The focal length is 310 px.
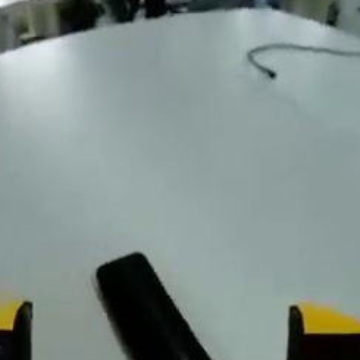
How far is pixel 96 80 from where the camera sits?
46.0cm

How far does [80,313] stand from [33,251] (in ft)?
0.222

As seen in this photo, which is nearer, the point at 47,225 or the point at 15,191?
the point at 47,225

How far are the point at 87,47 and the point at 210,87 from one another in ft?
1.071

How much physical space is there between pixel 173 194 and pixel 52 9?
9.298 feet

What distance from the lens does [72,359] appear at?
160mm

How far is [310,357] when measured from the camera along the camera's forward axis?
73mm

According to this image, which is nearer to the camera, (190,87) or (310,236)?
(310,236)

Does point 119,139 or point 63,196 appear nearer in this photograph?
point 63,196

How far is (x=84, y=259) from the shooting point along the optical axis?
0.218 metres

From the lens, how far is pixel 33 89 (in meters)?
0.442

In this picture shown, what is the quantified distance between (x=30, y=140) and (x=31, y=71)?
25.6cm

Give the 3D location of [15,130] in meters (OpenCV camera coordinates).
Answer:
(-0.207, -0.061, 0.351)

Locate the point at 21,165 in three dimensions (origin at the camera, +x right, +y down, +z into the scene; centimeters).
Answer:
(-16.6, -1.4, 29.8)

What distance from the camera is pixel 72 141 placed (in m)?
0.332

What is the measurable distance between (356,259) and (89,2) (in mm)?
2361

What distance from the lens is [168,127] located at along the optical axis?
35.6 centimetres

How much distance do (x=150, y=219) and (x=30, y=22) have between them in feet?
11.236

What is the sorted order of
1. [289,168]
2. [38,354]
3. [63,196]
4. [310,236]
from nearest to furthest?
1. [38,354]
2. [310,236]
3. [63,196]
4. [289,168]

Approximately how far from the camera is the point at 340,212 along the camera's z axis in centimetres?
25.5

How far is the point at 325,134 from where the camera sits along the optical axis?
0.350 metres

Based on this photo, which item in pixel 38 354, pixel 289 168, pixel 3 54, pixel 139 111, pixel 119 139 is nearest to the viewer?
pixel 38 354

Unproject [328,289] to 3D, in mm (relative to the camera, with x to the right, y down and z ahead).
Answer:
(108, 81, 198)
